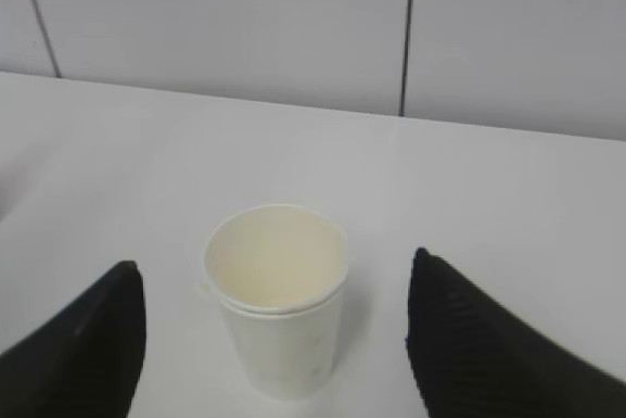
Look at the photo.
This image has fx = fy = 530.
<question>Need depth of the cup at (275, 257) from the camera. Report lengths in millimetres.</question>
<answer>roughly 299 millimetres</answer>
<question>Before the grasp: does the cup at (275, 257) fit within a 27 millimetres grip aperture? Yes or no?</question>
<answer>no</answer>
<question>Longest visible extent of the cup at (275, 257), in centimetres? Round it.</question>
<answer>roughly 10 centimetres</answer>
